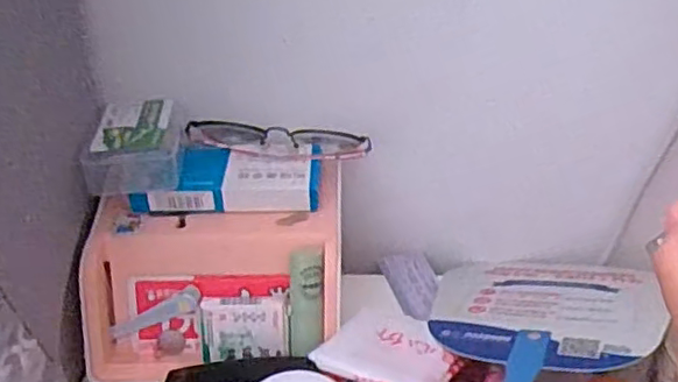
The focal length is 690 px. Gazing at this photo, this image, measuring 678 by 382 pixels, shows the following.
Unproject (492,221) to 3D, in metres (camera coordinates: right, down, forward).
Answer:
(0.142, 0.029, 0.641)

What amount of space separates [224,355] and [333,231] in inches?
4.32

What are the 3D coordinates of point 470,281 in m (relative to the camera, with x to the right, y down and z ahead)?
(0.104, 0.072, 0.549)

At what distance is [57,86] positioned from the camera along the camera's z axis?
1.455ft

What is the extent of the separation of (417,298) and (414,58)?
0.779 feet

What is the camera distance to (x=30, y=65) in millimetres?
413

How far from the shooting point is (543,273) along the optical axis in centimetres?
55.3

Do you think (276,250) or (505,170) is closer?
(276,250)

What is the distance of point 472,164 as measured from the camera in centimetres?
65.4

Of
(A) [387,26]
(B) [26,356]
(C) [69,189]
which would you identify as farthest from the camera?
(A) [387,26]

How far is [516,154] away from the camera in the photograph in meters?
0.65

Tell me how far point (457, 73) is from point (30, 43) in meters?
0.38

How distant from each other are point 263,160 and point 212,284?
9.8 cm

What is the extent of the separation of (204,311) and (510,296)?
8.66 inches

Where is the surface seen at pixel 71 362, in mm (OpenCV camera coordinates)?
(-169, 108, 437)

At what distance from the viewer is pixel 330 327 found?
453 millimetres

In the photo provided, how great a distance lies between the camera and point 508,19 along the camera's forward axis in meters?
0.63

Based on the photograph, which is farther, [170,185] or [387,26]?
[387,26]

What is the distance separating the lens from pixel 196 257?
0.47m

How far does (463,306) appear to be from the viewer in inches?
19.47

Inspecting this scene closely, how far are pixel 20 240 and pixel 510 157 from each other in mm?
433

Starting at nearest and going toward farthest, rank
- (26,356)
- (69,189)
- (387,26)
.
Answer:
(26,356) < (69,189) < (387,26)

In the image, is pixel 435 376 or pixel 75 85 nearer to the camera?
pixel 435 376
